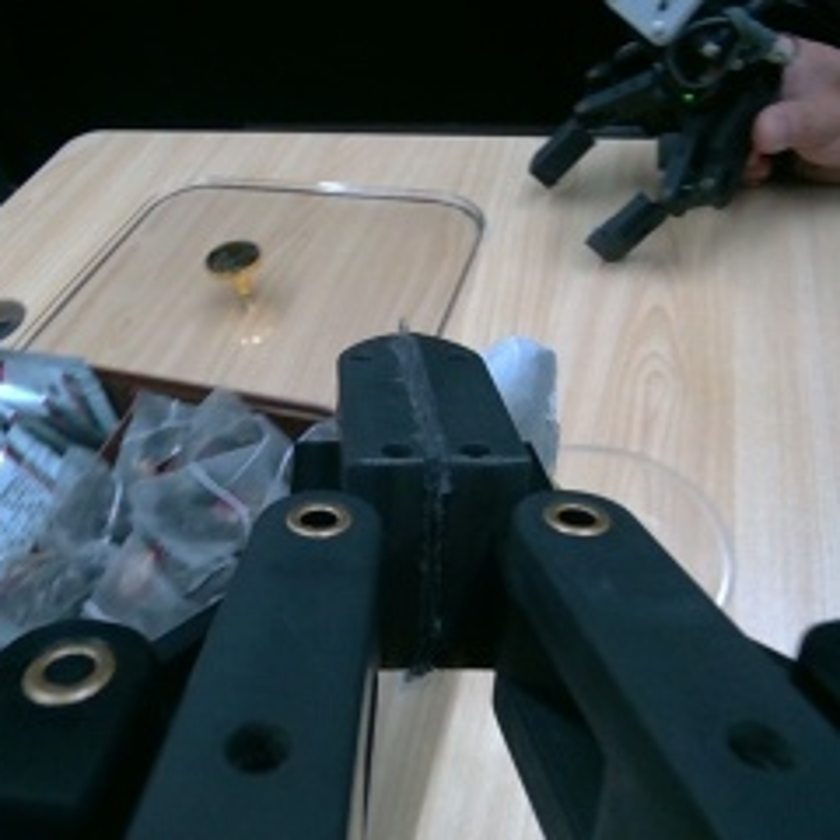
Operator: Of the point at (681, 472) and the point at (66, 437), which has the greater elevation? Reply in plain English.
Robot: The one that's higher is the point at (66, 437).
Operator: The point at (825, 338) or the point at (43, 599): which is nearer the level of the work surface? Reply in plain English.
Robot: The one that's lower is the point at (825, 338).
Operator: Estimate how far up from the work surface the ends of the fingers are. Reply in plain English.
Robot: The tool tip's height over the work surface is 18.7cm.
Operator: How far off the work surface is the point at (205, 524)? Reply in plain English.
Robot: Relative to the work surface, the height of the point at (205, 524) is 6.3cm.
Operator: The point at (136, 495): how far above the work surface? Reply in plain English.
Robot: Relative to the work surface, the height of the point at (136, 495) is 6.2cm.
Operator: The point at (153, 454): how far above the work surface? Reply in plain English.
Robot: Relative to the work surface, the height of the point at (153, 454) is 6.0cm.
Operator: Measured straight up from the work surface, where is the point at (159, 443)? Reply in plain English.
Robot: Measured up from the work surface, the point at (159, 443) is at 6.1cm.
